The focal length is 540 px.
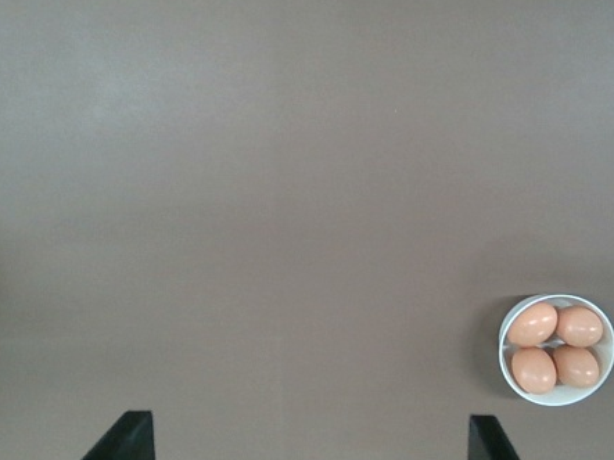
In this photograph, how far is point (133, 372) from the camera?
61.7cm

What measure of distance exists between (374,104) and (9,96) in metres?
0.383

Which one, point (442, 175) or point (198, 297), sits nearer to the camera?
point (442, 175)

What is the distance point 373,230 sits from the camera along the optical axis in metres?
0.568

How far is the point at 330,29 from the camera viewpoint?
543 mm

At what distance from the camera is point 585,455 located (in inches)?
22.82

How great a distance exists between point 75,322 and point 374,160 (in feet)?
1.233

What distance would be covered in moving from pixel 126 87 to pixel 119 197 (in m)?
0.115

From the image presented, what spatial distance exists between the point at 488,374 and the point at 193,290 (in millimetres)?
338

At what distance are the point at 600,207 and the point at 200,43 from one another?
0.450 meters

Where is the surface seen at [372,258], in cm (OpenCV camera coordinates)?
(7.0, 3.1, 57.3)

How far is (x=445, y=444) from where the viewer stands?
59.4cm

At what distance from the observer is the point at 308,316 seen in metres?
0.589

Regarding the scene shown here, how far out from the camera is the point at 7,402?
25.07 inches

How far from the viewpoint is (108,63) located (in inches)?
22.44

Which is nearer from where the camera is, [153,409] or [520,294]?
[520,294]

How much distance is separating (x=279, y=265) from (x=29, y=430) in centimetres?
35.1

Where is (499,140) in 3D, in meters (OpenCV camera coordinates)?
(0.200, -0.093, 0.542)

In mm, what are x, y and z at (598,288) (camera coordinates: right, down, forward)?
(314, 64, 553)

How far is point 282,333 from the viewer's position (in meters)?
0.594

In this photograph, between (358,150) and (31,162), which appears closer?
(358,150)
